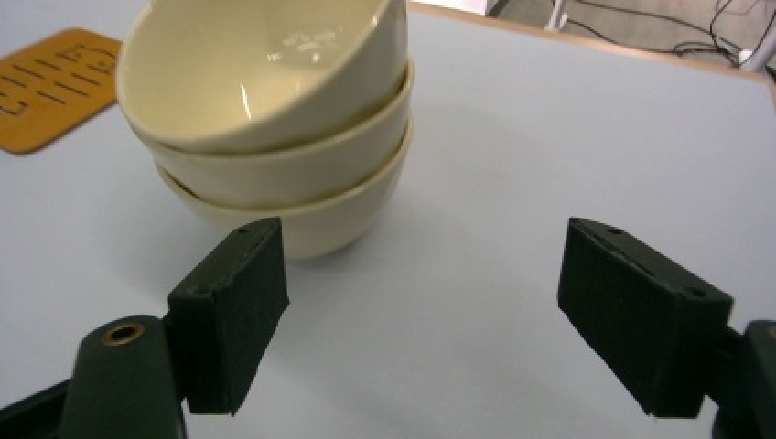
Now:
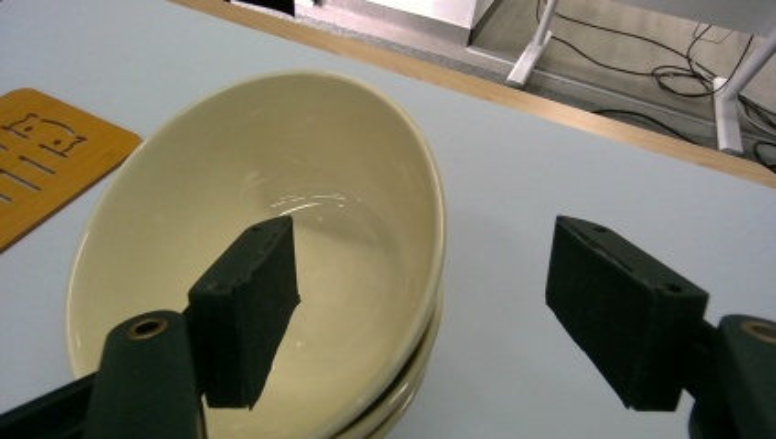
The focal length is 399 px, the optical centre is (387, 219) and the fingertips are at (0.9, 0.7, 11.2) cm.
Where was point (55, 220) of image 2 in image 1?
[101, 117]
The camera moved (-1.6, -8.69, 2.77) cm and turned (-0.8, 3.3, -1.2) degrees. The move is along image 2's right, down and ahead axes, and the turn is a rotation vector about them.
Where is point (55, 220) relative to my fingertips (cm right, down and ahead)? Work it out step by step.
Match in image 1: (101, 117)
Lens distortion: small
Corrected for the turn = (101, 117) rotated by (0.8, -3.3, 1.2) degrees = (66, 100)
Shift in y = 100 - 220 = -120 px
Pixels from centre = 100 - 219 = -119 px
Depth = (focal length · move down - pixels from centre · move ahead) / shift = (399 · (-8.69) - (-119) · 2.77) / (-120) = (-3467.31 - (-329.63)) / (-120) = -3137.68 / (-120) = 26.1 cm
Right of the camera ≈ -21.9 cm
Down from the camera ≈ 0.1 cm
From the fingertips = (right, down, depth) - fingertips = (-21.9, 0.1, 26.1) - (0.9, 0.7, 11.2) = (-22.8, -0.6, 14.9) cm
Between the fingers? no
